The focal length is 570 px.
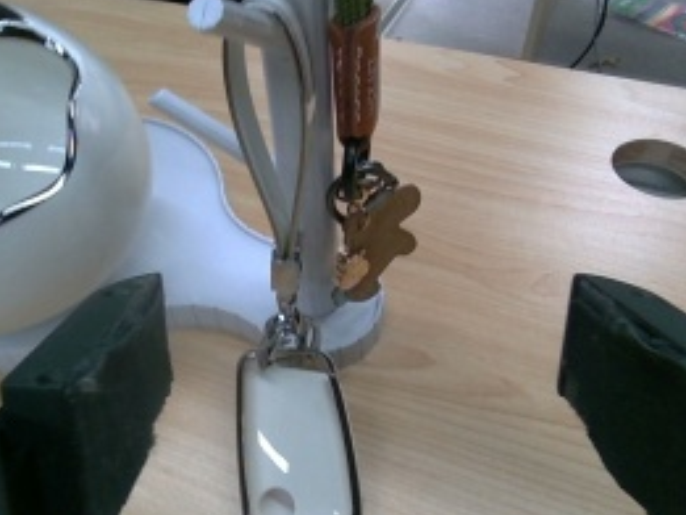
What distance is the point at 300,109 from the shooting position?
166mm

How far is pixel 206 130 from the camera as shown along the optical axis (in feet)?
0.614

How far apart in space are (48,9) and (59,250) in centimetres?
36.5

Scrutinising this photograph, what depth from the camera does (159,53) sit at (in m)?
0.411

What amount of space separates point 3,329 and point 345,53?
0.160 metres

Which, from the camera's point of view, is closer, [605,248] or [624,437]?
[624,437]

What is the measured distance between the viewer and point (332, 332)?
0.771 ft

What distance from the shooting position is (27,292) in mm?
195

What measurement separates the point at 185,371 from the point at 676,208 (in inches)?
10.01

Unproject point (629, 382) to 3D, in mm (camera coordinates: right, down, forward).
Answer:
(40, 17, 80)

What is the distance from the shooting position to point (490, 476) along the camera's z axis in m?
0.208

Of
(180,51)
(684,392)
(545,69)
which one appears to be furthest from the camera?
(180,51)

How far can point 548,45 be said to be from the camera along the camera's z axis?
1.608 metres

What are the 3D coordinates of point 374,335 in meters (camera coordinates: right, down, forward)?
(0.013, 0.033, 0.242)

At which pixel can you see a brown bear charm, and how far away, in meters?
(382, 235), 0.214 meters

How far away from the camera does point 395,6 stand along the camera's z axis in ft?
5.872

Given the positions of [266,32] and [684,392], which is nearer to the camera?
[684,392]

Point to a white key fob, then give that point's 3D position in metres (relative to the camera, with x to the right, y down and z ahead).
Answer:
(298, 447), at (-0.016, 0.066, 0.195)

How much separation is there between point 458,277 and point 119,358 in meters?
0.214
